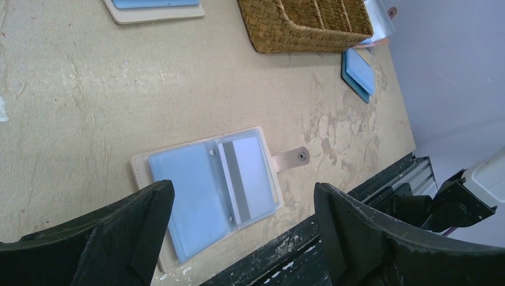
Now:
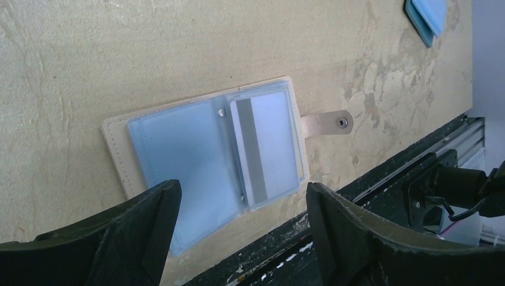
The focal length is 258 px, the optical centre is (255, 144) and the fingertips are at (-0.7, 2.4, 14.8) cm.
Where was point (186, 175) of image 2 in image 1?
[189, 197]
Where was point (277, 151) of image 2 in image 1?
[255, 181]
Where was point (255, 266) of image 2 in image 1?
[246, 285]
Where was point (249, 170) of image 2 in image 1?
[235, 195]
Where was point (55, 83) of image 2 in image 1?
[101, 133]
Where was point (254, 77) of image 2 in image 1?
[234, 127]
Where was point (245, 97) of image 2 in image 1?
[228, 140]
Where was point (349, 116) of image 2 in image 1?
[306, 150]
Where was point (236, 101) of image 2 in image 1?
[222, 143]
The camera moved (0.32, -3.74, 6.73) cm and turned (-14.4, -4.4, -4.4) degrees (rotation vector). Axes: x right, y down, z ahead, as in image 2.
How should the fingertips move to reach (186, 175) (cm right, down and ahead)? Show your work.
Match in image 1: (189, 197)
Lens distortion: small
Corrected for the turn = (189, 197) rotated by (14.4, 4.4, 4.4) degrees = (209, 127)
Parallax in y = 127 - 175 = -48 px
Pixels from centre = 127 - 144 = -17 px
Depth = (focal length * move down - pixels from centre * move ahead) / parallax = (258 * (-3.74) - (-17) * 6.73) / (-48) = (-964.92 - (-114.41)) / (-48) = -850.51 / (-48) = 17.7 cm
Right of the camera = (x - centre x) * depth / focal length = (186 - 255) * 17.7 / 258 = -4.7 cm
Down from the camera = (y - centre y) * depth / focal length = (175 - 144) * 17.7 / 258 = 2.1 cm
Offset = (right, down, depth) - fingertips = (-4.7, 2.1, 17.7) - (-0.7, 2.4, 14.8) = (-4.0, -0.3, 2.9) cm
Between the fingers? no
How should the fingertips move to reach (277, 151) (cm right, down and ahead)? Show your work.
Match in image 1: (255, 181)
Lens distortion: small
Corrected for the turn = (255, 181) rotated by (14.4, 4.4, 4.4) degrees = (275, 116)
Parallax in y = 116 - 151 = -35 px
Pixels from centre = 116 - 144 = -28 px
Depth = (focal length * move down - pixels from centre * move ahead) / parallax = (258 * (-3.74) - (-28) * 6.73) / (-35) = (-964.92 - (-188.44)) / (-35) = -776.48 / (-35) = 22.2 cm
Right of the camera = (x - centre x) * depth / focal length = (277 - 255) * 22.2 / 258 = 1.9 cm
Down from the camera = (y - centre y) * depth / focal length = (151 - 144) * 22.2 / 258 = 0.6 cm
Offset = (right, down, depth) - fingertips = (1.9, 0.6, 22.2) - (-0.7, 2.4, 14.8) = (2.6, -1.8, 7.4) cm
Between the fingers? no
